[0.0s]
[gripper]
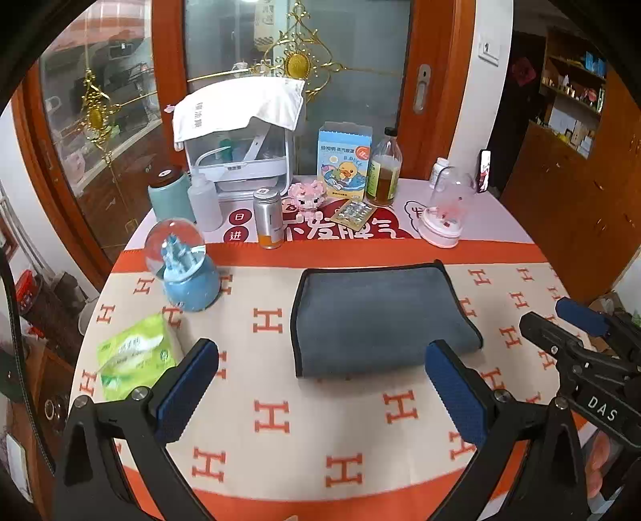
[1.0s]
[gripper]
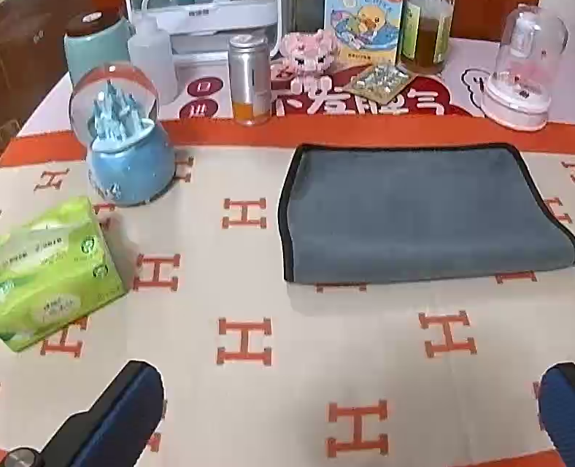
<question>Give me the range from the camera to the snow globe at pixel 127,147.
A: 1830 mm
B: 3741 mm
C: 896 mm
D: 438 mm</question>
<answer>D: 438 mm</answer>
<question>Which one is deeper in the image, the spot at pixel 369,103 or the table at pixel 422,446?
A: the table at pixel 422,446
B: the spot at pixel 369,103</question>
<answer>B: the spot at pixel 369,103</answer>
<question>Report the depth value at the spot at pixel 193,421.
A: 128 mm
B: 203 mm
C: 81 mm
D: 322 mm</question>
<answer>D: 322 mm</answer>
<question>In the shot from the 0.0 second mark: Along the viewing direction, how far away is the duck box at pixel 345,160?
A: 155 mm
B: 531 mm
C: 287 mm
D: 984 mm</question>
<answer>B: 531 mm</answer>
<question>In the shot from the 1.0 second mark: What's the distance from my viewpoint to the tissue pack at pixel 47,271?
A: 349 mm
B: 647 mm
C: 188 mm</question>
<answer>A: 349 mm</answer>
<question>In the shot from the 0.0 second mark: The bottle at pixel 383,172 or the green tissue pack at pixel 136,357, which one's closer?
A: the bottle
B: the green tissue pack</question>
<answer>B: the green tissue pack</answer>
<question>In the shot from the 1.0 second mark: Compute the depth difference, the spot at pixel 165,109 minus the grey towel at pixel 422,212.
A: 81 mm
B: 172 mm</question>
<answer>B: 172 mm</answer>
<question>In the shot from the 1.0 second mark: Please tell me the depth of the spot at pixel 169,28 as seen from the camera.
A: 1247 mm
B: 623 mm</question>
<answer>B: 623 mm</answer>
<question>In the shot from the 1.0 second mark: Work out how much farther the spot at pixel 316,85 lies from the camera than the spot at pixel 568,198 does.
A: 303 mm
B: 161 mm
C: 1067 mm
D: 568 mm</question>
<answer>B: 161 mm</answer>
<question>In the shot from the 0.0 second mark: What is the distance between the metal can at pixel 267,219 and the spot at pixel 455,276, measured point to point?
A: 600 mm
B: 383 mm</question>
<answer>B: 383 mm</answer>
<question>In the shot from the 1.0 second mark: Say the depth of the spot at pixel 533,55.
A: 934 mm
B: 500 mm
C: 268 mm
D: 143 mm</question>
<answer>B: 500 mm</answer>
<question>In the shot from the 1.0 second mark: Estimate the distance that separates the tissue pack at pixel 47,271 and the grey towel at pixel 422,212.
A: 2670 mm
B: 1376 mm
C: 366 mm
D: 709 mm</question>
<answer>C: 366 mm</answer>
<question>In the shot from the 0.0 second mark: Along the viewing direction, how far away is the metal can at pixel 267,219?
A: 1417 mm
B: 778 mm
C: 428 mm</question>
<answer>C: 428 mm</answer>
